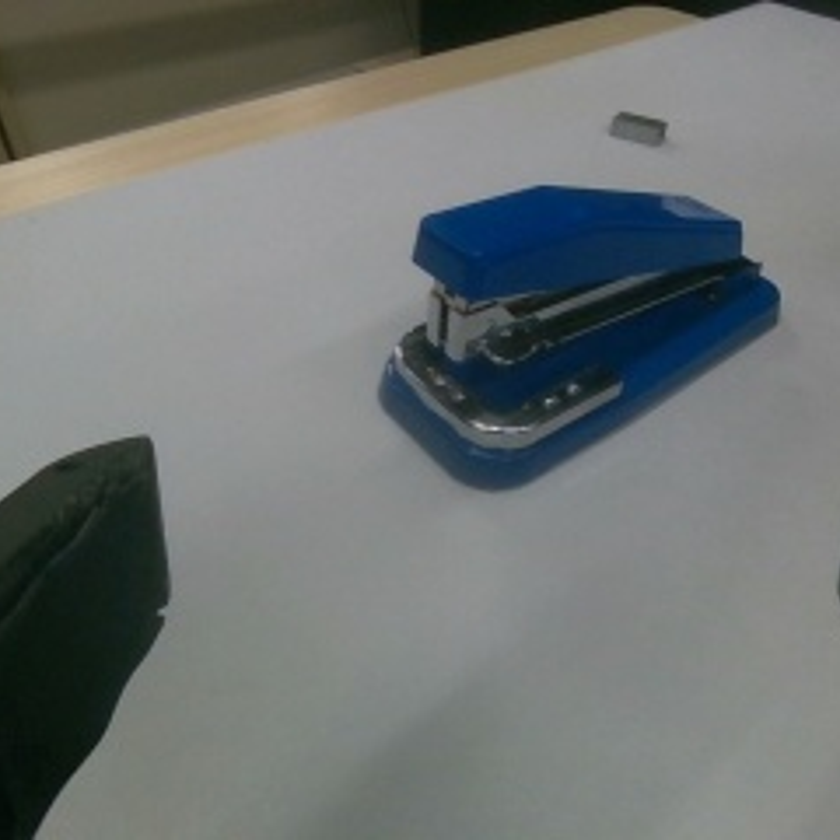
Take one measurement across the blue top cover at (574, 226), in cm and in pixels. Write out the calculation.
Actual size ~ 2.5 cm
Opposite edges: (570, 190), (582, 283)
Apparent size = sqrt((582 - 570)**2 + (283 - 190)**2) = 94 px
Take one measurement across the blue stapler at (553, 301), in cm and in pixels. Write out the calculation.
Actual size ~ 7.1 cm
Opposite edges: (492, 201), (626, 419)
Apparent size = sqrt((626 - 492)**2 + (419 - 201)**2) = 256 px
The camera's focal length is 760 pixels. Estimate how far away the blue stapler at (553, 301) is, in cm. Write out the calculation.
Depth = focal length * actual size / apparent size = 760 * 7.1 / 256 = 21.1 cm
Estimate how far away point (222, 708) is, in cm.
15.5
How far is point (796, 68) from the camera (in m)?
0.43
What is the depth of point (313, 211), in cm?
30.3
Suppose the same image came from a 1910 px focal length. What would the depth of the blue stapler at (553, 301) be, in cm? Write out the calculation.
Depth = focal length * actual size / apparent size = 1910 * 7.1 / 256 = 53.0 cm
